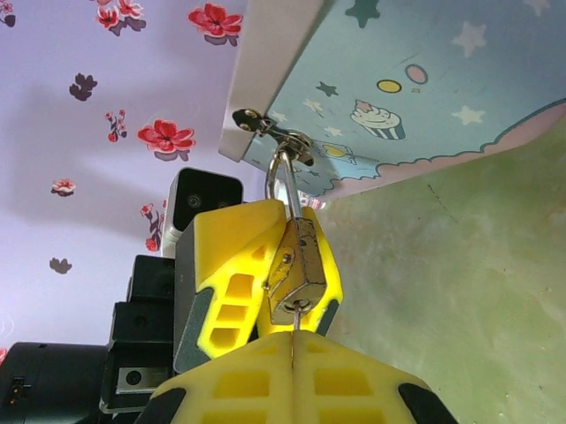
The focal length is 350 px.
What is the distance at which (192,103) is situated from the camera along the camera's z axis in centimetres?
74.8

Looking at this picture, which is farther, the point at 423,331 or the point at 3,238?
the point at 3,238

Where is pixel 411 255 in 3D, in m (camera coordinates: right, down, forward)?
(0.074, 0.025, 0.202)

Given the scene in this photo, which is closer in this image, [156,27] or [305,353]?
[305,353]

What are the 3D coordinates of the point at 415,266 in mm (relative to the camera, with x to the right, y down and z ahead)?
(75, 31, 197)

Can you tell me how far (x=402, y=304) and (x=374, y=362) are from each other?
0.146 meters

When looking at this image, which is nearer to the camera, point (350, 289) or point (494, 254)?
point (494, 254)

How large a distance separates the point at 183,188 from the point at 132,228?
59.8cm

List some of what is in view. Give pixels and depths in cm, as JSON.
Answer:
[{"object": "brass padlock", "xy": [298, 269], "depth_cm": 10.5}, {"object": "thin key", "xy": [296, 320], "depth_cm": 11.5}]

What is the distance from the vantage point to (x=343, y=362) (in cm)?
7.2

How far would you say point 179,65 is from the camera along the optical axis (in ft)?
2.422

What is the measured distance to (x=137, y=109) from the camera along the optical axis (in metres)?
0.726

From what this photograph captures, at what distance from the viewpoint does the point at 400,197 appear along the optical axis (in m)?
0.220

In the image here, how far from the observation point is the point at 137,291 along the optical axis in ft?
0.521

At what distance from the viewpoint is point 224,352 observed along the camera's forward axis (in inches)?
5.05

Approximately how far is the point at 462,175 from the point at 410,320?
0.284 feet

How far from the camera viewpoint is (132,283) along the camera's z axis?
0.530ft
